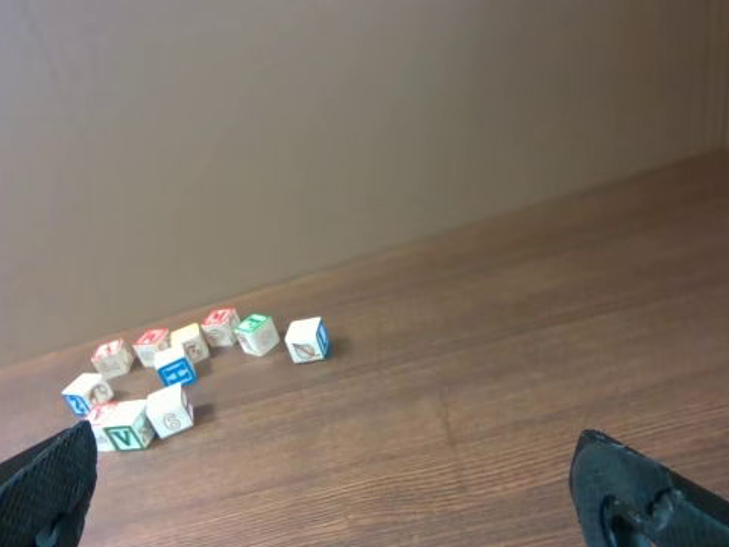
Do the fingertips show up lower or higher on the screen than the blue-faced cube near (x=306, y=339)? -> The fingertips are lower in the picture.
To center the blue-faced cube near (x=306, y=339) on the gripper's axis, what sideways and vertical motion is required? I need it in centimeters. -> To center the blue-faced cube near (x=306, y=339) on the tool axis, the gripper moves 2.7 cm to the left and 17.0 cm down.
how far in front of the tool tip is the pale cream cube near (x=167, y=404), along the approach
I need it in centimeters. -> The pale cream cube near (x=167, y=404) is 25.7 cm ahead.
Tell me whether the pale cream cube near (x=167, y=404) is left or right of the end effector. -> Left, judging by the image.
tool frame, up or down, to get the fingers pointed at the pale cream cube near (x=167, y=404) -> In the tool frame, the vertical direction toward the pale cream cube near (x=167, y=404) is down.
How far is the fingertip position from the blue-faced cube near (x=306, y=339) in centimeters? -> The gap is 35.5 cm.
